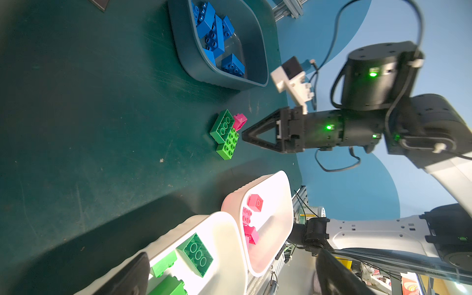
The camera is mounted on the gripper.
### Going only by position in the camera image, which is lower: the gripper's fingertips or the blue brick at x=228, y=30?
the gripper's fingertips

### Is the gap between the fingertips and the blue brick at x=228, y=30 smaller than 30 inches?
yes

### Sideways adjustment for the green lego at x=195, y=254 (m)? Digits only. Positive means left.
0.057

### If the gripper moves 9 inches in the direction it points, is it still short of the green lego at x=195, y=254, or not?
no

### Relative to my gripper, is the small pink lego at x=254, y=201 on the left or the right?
right

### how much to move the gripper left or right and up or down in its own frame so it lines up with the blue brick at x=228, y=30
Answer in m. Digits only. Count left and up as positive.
0.006, 0.157

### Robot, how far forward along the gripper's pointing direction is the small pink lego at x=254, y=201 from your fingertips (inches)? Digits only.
10.0

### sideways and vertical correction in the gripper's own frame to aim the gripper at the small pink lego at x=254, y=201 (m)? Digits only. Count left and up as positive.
-0.055, -0.183

